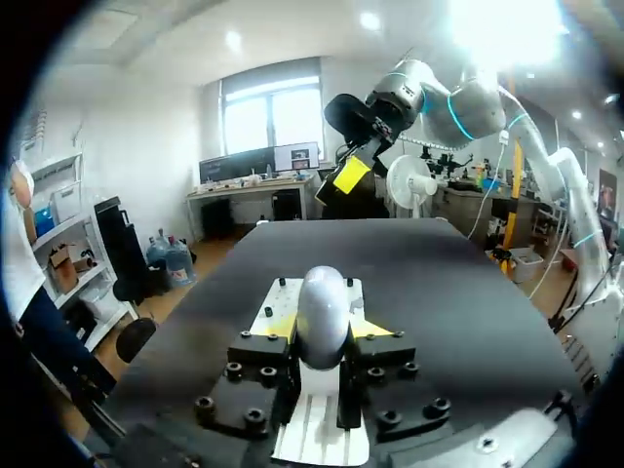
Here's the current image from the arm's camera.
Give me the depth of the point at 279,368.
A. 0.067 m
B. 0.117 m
A
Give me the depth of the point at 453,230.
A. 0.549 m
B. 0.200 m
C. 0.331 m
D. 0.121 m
A
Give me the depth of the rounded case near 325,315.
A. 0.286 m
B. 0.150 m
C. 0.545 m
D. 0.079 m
D
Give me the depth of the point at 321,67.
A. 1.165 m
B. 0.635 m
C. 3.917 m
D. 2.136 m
D
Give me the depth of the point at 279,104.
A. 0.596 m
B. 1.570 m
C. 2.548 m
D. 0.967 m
C
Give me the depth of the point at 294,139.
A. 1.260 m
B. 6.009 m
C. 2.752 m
C
